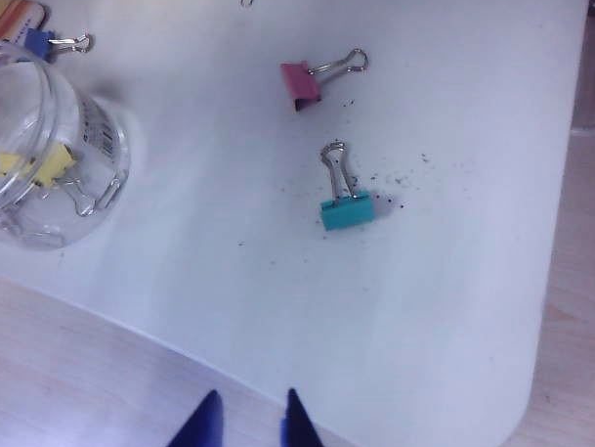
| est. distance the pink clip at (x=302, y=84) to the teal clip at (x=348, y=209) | 8.2 cm |
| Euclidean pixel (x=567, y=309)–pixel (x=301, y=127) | 18.2 cm |
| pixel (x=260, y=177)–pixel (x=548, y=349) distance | 18.7 cm |
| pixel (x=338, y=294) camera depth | 22.3 cm |
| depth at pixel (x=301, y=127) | 25.4 cm |
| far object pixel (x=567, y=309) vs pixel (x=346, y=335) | pixel (x=567, y=309) |
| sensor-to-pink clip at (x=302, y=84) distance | 25.3 cm |
